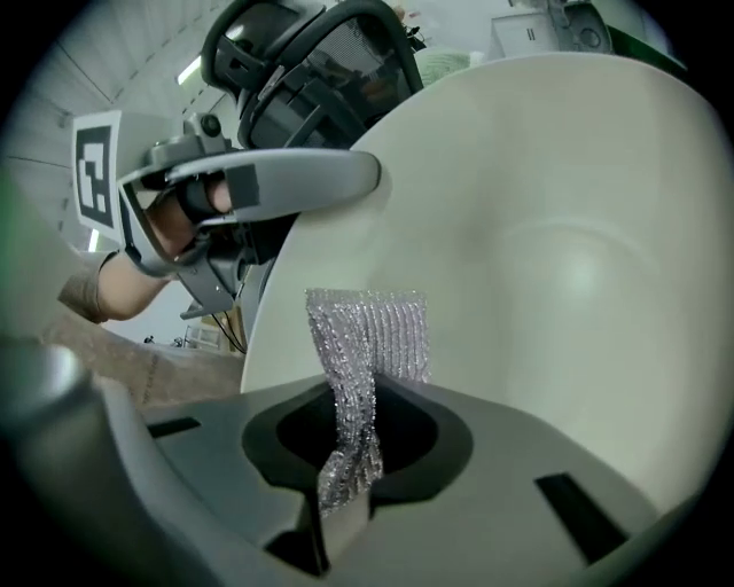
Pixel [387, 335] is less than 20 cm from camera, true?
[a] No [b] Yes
[b]
